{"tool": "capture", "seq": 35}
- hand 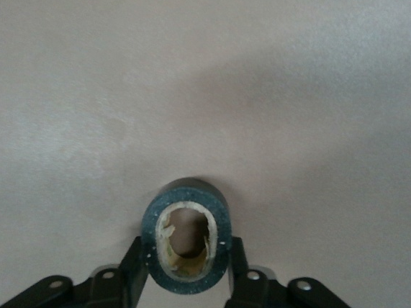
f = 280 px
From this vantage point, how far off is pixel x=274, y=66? 14.2 cm
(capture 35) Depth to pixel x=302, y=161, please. 14.9 cm
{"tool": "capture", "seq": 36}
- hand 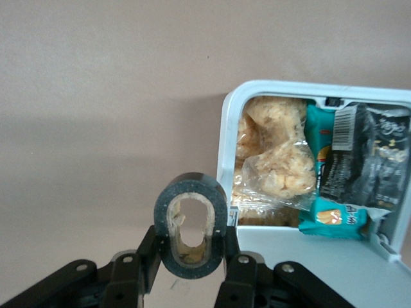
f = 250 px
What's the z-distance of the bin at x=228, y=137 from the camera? 17.2 cm
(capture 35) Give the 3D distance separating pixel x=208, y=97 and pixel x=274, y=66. 3.7 cm
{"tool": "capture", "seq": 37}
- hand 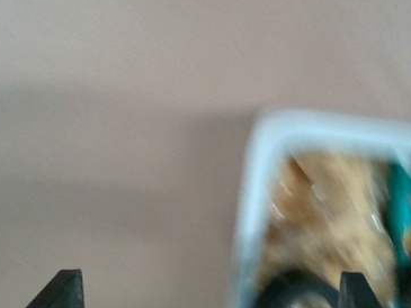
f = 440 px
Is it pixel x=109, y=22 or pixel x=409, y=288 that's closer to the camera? Pixel x=409, y=288
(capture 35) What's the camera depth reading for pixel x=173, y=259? 15.0 cm
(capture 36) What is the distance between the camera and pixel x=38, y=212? 31.7 cm
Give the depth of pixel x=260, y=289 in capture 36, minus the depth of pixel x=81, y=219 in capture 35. -5.1 cm
